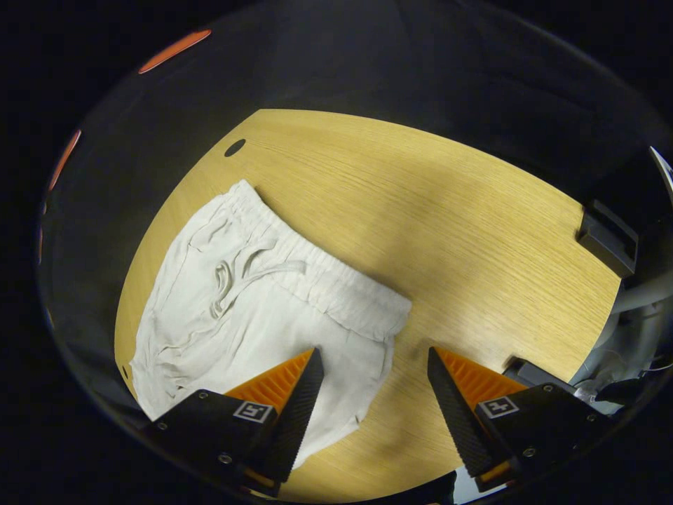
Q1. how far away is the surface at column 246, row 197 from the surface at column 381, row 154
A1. 6.9 inches

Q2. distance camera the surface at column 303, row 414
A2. 3.6 inches

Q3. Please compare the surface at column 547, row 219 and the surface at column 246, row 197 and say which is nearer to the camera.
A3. the surface at column 547, row 219

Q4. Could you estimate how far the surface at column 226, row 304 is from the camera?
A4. 8.7 inches

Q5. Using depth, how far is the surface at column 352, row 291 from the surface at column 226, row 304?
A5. 5.8 inches

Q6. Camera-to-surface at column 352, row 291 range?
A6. 6.7 inches

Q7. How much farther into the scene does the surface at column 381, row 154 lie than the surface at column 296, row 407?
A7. 5.7 inches

